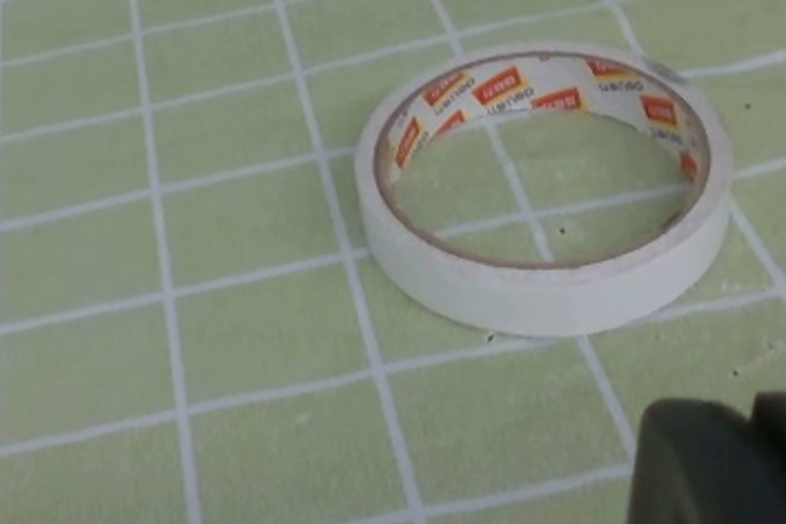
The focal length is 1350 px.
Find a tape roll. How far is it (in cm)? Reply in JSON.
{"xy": [559, 76], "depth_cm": 39.3}
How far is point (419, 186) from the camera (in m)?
0.387
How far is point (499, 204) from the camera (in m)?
0.376
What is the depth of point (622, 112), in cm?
38.7
